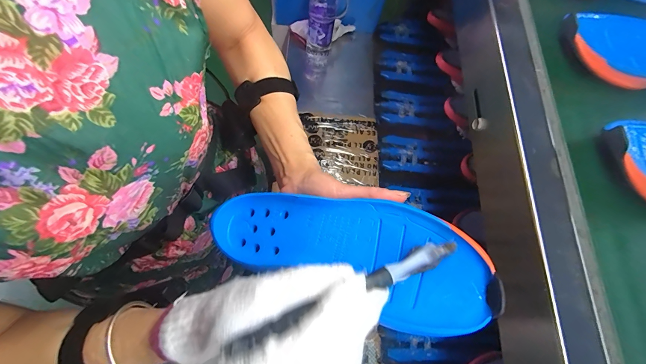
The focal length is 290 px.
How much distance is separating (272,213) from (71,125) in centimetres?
16.8

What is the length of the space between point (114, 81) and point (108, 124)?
1.04 inches

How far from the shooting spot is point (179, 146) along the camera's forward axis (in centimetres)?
22.8

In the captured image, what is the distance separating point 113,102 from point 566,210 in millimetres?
382

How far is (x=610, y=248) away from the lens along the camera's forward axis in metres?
0.28

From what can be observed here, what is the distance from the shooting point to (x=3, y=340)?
23.9 cm

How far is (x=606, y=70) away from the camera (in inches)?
12.55

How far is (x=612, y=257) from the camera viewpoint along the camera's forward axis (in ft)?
0.91

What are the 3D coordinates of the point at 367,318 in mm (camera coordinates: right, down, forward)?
(28, 87, 184)

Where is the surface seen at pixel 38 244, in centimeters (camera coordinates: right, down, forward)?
(-17.8, 3.9, 18.2)

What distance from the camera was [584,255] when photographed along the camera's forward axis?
0.864ft

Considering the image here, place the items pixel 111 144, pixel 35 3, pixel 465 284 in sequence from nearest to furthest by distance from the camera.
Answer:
pixel 35 3, pixel 111 144, pixel 465 284

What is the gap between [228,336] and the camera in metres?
0.18

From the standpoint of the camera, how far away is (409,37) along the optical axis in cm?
86.6

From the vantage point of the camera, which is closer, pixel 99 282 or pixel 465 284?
pixel 465 284

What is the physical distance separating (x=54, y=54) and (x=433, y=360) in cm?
72.1

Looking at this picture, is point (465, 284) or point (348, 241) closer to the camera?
point (465, 284)

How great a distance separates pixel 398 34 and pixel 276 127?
0.70 m

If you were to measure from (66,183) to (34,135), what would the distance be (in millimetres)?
37

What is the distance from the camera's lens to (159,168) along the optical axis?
8.88 inches

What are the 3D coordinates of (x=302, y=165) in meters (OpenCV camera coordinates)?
(-0.022, -0.018, 0.312)

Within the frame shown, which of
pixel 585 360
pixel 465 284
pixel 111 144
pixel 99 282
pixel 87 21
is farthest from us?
pixel 99 282

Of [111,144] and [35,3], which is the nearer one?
[35,3]
